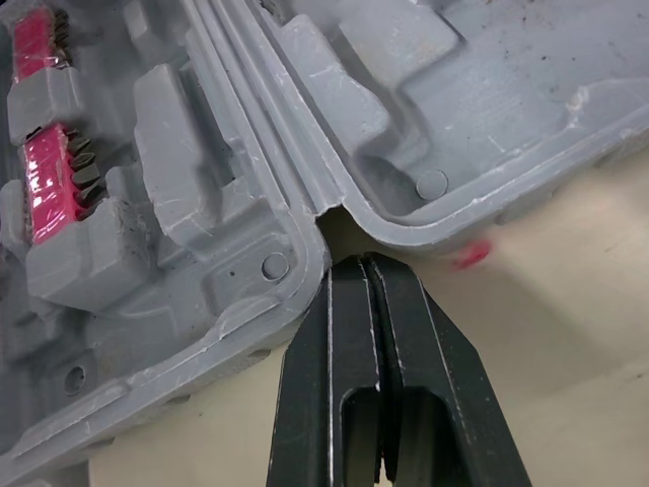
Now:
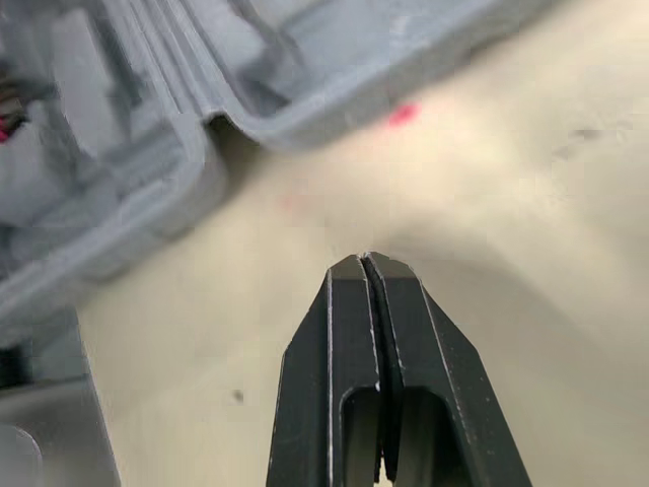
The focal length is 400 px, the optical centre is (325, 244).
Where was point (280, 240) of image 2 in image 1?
hidden
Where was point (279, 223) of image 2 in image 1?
hidden
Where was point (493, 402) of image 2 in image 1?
on the gripper
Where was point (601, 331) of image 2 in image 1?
out of view
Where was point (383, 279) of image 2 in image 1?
on the gripper
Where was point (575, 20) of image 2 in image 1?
out of view
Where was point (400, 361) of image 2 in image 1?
on the gripper
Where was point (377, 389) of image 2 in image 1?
on the gripper
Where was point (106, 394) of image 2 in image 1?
out of view
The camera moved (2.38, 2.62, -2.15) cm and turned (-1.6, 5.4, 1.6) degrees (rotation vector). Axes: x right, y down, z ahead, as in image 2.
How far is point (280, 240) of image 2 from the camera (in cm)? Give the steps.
Same point in image 1: hidden, so can't triangulate
Estimated depth ≈ 11.9 cm
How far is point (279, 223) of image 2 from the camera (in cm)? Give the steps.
Same point in image 1: hidden, so can't triangulate
Estimated depth ≈ 12.1 cm
